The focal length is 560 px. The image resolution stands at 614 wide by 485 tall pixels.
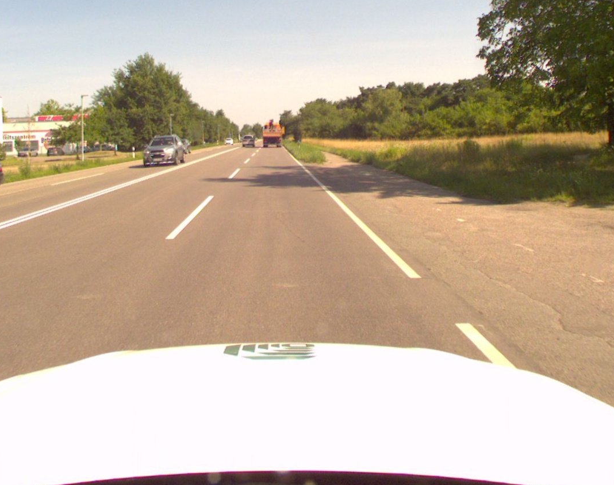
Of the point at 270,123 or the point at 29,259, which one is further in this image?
the point at 270,123

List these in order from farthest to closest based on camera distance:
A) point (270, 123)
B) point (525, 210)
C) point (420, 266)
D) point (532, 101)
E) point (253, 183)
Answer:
point (270, 123) > point (532, 101) > point (253, 183) > point (525, 210) > point (420, 266)

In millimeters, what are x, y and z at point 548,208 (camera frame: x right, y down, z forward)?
(4968, -768, 12181)

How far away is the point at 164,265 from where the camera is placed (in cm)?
682

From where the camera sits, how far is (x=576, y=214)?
37.0 ft

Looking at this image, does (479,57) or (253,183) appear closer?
(253,183)

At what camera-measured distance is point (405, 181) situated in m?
18.8

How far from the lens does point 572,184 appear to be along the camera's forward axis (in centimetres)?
1391

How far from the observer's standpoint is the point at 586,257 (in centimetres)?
758

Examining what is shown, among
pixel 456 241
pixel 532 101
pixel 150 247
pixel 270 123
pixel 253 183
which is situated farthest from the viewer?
pixel 270 123

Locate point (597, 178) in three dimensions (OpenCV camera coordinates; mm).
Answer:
(6795, -1575, 13747)

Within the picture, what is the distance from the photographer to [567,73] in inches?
629

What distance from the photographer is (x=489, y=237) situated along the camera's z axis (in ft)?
29.6

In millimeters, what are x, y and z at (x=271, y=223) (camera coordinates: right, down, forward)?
(-656, -351, 9742)

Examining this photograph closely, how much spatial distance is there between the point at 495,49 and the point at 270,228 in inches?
594

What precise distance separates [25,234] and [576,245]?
331 inches

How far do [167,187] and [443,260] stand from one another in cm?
1163

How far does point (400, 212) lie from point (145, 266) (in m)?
6.22

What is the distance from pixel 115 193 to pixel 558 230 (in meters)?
10.8

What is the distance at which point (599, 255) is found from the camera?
25.4ft

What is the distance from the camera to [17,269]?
644cm

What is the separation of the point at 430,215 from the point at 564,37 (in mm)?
9423

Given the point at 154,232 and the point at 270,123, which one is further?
the point at 270,123
